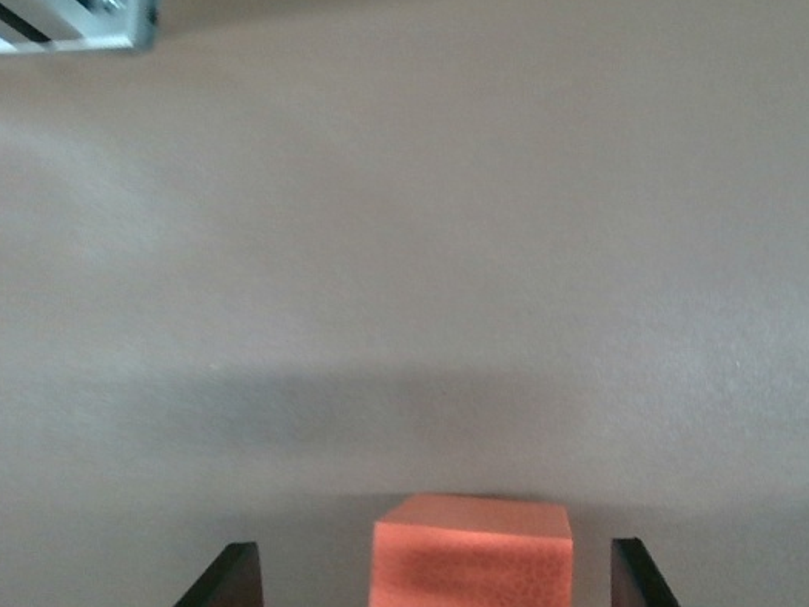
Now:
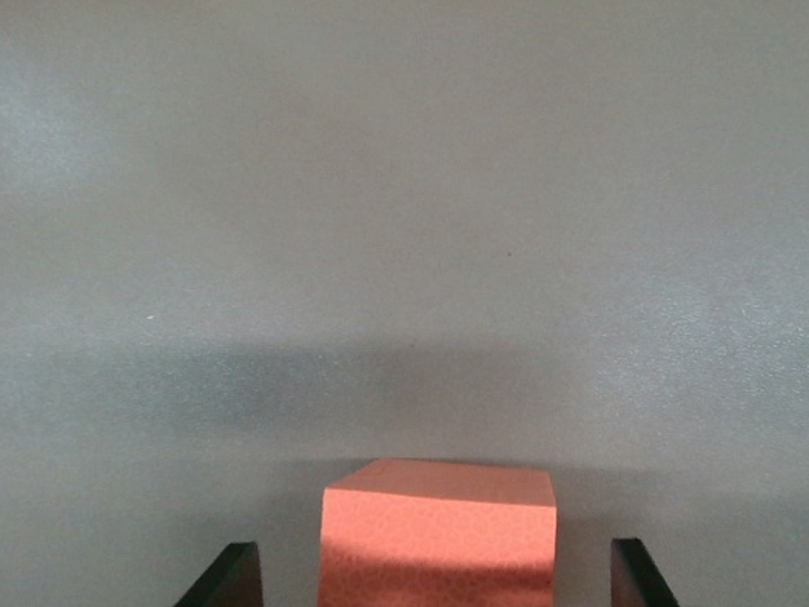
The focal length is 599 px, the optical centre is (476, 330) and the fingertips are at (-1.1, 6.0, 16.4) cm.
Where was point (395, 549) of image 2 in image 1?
[436, 575]
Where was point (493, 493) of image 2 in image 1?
[519, 527]
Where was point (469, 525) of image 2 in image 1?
[499, 554]
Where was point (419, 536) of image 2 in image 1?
[457, 564]
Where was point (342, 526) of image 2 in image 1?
[391, 555]
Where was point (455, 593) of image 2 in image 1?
out of view
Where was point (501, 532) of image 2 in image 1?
[526, 560]
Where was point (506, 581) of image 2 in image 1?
[531, 603]
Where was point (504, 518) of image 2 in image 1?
[529, 549]
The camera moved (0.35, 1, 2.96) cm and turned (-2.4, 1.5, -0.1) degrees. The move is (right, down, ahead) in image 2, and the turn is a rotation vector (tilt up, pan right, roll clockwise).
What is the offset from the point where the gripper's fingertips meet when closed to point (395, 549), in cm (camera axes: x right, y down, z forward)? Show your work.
In image 1: (436, 575)
Lens distortion: small
Corrected for the turn = (436, 575) rotated by (2.4, -1.5, 0.1) degrees = (421, 547)
Parallax in x = 421 - 395 = 26 px
Pixels from centre = 421 - 476 = -55 px
Depth = (focal length * move right - pixels from centre * move ahead) / parallax = (599 * 0.35 - (-55) * 2.96) / 26 = (209.65 - (-162.8)) / 26 = 372.45 / 26 = 14.3 cm
Right of the camera = (x - centre x) * depth / focal length = (395 - 476) * 14.3 / 599 = -1.9 cm
Down from the camera = (y - centre y) * depth / focal length = (549 - 330) * 14.3 / 599 = 5.2 cm
From the fingertips = (right, down, depth) - fingertips = (-1.9, 5.2, 14.3) - (-1.1, 6.0, 16.4) = (-0.8, -0.8, -2.1) cm
Between the fingers? yes
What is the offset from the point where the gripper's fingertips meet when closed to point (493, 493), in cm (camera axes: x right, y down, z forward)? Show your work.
In image 1: (519, 527)
Lens distortion: small
Corrected for the turn = (519, 527) rotated by (2.4, -1.5, 0.1) degrees = (502, 499)
Parallax in x = 502 - 493 = 9 px, too small to triangulate
Estimated depth ≈ 16.1 cm
Right of the camera = (x - centre x) * depth / focal length = (493 - 476) * 16.1 / 599 = 0.5 cm
Down from the camera = (y - centre y) * depth / focal length = (493 - 330) * 16.1 / 599 = 4.4 cm
From the fingertips = (right, down, depth) - fingertips = (0.5, 4.4, 16.1) - (-1.1, 6.0, 16.4) = (1.6, -1.6, -0.3) cm
Between the fingers? maybe
